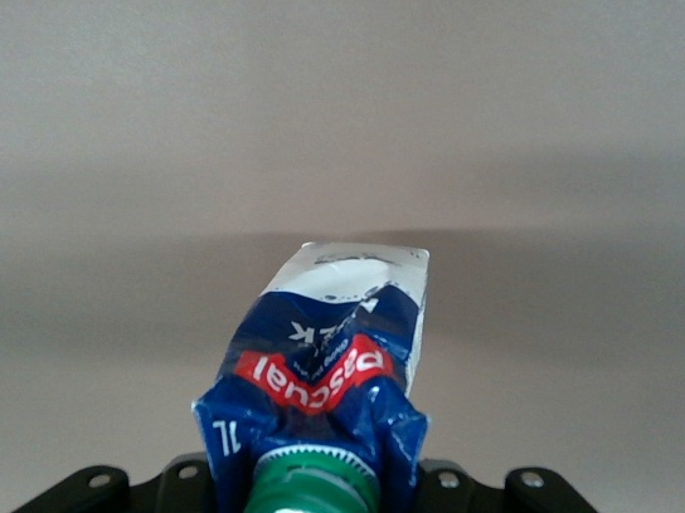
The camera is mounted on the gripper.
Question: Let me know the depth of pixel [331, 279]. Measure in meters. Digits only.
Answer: 0.165

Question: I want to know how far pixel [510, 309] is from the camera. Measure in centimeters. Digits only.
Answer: 37.2

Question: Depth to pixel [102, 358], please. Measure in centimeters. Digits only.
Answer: 41.9

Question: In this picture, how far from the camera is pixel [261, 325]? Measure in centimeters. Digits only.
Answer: 13.5

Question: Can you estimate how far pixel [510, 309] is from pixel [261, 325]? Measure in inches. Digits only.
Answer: 11.1

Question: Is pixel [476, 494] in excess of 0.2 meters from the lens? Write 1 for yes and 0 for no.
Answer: 0

